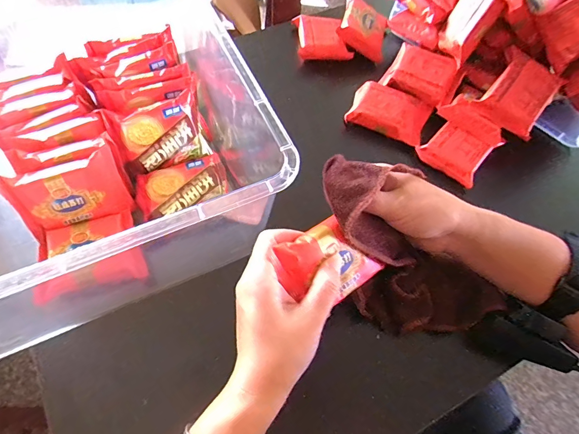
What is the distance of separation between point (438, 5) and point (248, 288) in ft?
1.401

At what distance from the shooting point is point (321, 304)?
0.257 meters

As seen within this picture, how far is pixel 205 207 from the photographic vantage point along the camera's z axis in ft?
0.706

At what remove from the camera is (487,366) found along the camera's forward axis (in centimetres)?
33.1

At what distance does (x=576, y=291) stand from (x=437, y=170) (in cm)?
18.0

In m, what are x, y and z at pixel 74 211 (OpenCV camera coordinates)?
(-0.200, -0.005, 0.340)

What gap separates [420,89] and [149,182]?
1.075 ft

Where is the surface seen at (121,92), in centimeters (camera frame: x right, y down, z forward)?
(-16.2, -11.9, 35.3)

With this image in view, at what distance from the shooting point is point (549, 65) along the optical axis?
0.429 m

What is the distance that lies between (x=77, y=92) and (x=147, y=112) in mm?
77

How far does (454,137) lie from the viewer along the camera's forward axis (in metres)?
0.418

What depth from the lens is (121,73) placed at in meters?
0.367

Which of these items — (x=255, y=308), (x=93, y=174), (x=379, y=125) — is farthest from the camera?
(x=379, y=125)

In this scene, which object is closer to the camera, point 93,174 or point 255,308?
point 255,308

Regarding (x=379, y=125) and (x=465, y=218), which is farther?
(x=379, y=125)

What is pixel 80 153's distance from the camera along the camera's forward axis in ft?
1.085

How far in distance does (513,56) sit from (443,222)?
0.893 ft

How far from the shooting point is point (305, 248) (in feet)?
0.895

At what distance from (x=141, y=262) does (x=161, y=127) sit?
133mm

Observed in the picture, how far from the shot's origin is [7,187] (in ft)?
1.017

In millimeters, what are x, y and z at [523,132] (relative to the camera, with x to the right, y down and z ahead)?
(257, -93, 409)

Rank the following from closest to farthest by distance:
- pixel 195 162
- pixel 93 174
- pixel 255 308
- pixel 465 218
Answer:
pixel 255 308
pixel 465 218
pixel 93 174
pixel 195 162
